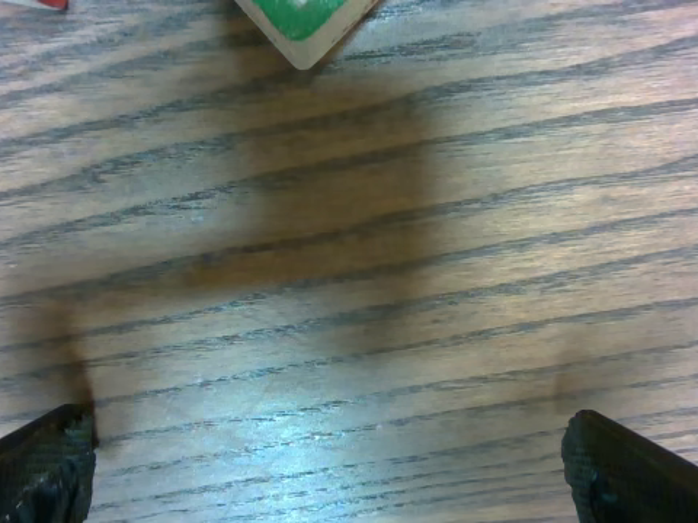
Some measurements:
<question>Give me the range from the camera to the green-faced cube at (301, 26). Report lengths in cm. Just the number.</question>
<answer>5.0</answer>
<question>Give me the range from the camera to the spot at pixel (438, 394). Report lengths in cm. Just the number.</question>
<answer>10.1</answer>
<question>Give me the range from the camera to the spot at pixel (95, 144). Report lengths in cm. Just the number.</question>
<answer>8.0</answer>
